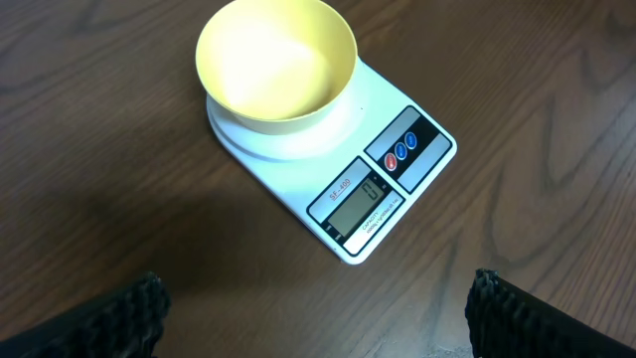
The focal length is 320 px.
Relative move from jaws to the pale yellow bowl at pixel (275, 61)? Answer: left 1.5 inches, up 1.6 inches and forward 9.0 inches
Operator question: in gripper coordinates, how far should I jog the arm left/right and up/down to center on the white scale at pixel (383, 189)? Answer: right 2.1 inches and down 2.2 inches
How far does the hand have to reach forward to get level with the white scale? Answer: 6.8 inches
